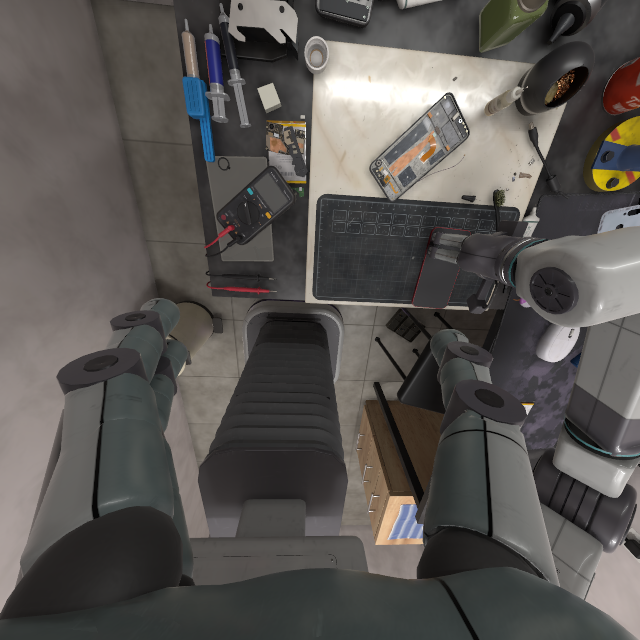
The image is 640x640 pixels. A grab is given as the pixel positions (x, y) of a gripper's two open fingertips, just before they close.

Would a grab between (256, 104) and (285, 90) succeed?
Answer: Yes

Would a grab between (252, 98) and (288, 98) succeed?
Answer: Yes

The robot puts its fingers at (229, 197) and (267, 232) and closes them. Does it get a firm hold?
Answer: Yes

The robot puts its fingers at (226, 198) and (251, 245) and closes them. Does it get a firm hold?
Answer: Yes

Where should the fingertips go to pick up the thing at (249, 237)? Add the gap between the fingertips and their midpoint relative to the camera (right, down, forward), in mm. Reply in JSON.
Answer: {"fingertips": [[233, 191], [267, 235]], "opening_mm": 88, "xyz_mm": [-121, -186, 415]}

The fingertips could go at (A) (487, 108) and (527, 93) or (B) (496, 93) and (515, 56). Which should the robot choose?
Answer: A

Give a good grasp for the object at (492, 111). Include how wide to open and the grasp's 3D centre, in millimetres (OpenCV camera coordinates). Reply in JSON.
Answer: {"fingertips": [[498, 115], [516, 80]], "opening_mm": 40, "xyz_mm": [266, -315, 336]}

